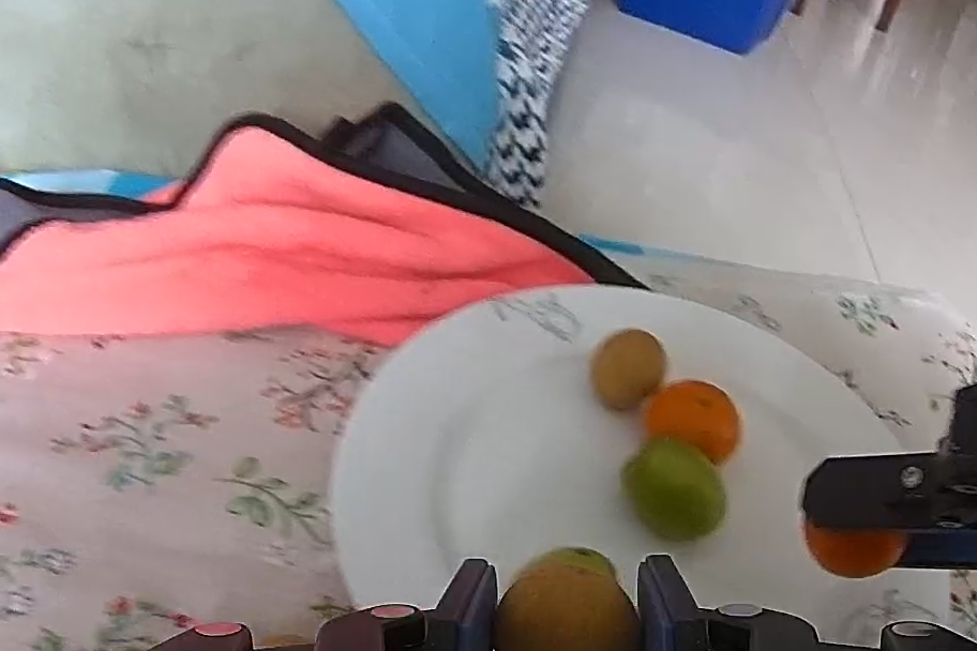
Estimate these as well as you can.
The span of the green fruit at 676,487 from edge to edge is 34 mm.
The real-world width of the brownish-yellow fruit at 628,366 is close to 29 mm.
